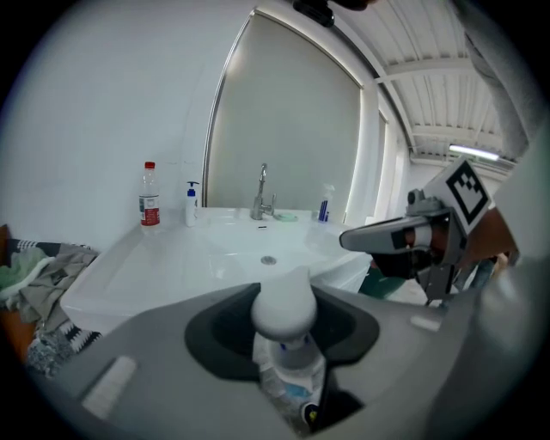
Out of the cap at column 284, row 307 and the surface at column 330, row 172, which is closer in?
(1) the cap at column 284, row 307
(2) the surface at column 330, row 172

1

